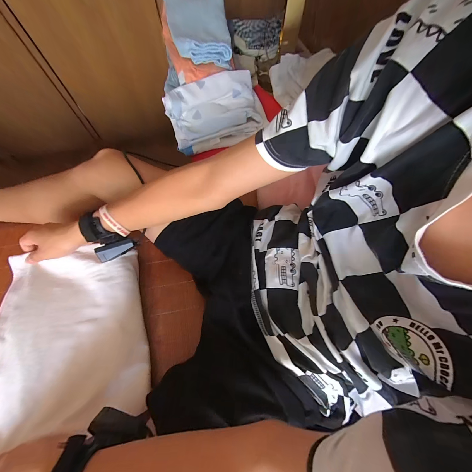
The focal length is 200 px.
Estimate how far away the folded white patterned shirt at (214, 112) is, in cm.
50.9
